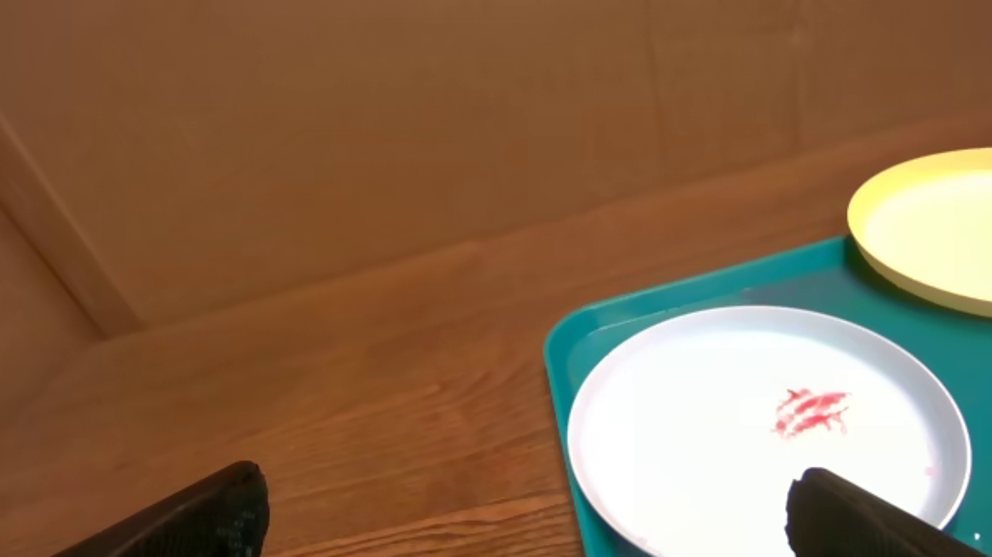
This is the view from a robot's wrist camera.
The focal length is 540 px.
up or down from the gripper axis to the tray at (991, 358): down
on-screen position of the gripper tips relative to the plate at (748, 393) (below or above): below
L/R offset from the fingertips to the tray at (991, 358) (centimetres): right 25.1
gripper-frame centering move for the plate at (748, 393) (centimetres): right 12.6, then down 11.2
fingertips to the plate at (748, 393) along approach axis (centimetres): 18.5
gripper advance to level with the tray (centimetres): 17.7
